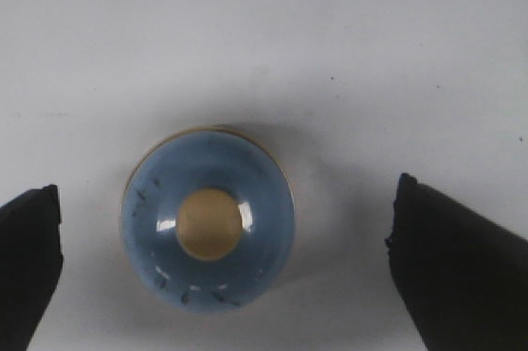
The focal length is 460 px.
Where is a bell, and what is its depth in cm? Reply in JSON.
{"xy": [208, 230], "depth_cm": 14.0}
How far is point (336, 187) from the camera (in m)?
0.18
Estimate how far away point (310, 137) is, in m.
0.19
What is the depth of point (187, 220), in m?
0.14
